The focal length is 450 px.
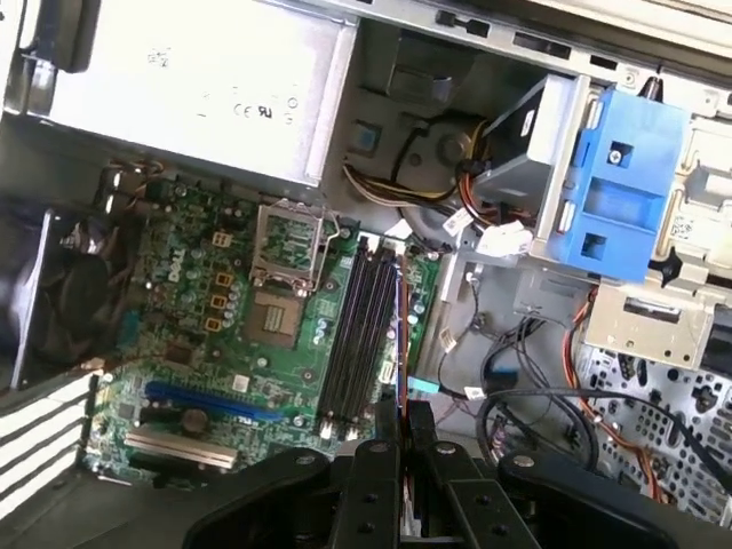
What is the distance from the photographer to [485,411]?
34.0cm

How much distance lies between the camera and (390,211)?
1.200 feet

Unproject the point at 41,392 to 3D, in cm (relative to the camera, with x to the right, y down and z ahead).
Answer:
(-21.6, 7.5, 29.7)

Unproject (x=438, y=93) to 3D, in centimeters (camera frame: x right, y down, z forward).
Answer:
(3.4, -8.9, 21.5)

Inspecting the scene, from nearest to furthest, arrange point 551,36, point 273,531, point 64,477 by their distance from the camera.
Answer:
1. point 273,531
2. point 551,36
3. point 64,477

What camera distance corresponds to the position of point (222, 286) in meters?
0.36

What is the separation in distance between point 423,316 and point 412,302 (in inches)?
0.60

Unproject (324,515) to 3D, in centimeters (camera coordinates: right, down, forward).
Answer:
(-1.0, 5.5, 10.5)

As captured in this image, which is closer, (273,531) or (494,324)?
(273,531)

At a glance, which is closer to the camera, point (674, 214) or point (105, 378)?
point (674, 214)

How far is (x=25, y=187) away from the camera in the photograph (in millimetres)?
218

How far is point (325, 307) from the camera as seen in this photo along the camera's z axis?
363 millimetres

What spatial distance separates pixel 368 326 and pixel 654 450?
0.691ft

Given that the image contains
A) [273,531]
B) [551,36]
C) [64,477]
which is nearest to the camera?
[273,531]

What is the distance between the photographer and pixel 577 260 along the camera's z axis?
20.7 cm

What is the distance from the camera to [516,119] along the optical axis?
24.8 cm

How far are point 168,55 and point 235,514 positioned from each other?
0.20 meters

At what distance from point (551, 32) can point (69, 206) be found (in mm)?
248

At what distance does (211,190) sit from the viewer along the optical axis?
0.36 m

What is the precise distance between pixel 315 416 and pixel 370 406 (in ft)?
0.15

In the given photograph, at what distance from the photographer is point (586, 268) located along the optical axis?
0.21 m

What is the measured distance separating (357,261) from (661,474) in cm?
24.6
